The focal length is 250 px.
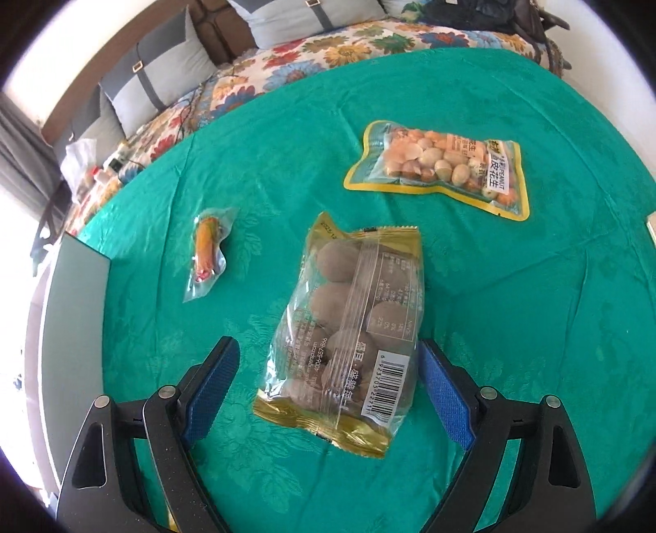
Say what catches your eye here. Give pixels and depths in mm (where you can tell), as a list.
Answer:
- grey board (70, 328)
- floral sheet (328, 53): 513 mm
- orange stick (207, 250): 202 mm
- peanut packet (439, 168): 161 mm

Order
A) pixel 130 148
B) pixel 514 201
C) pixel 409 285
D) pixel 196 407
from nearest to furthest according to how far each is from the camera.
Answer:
pixel 196 407, pixel 409 285, pixel 514 201, pixel 130 148

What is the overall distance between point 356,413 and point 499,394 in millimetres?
59

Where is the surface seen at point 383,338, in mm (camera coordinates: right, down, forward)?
(26, 29, 105)

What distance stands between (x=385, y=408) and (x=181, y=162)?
40.3cm

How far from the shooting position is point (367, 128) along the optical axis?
21.7cm

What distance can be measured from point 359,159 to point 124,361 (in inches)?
13.00

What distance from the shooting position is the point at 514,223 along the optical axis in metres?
0.15

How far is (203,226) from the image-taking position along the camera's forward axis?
21.3 cm

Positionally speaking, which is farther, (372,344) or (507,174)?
(507,174)

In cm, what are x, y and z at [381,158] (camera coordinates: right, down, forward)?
(4.6, -9.2, 18.9)

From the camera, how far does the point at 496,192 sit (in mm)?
147

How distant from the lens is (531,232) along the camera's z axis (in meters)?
0.14

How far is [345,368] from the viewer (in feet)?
0.33

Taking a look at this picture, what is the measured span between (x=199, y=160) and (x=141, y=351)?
26.0 centimetres

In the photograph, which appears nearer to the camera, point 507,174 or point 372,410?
point 372,410

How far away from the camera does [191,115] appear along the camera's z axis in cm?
59.1

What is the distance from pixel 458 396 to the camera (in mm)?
68
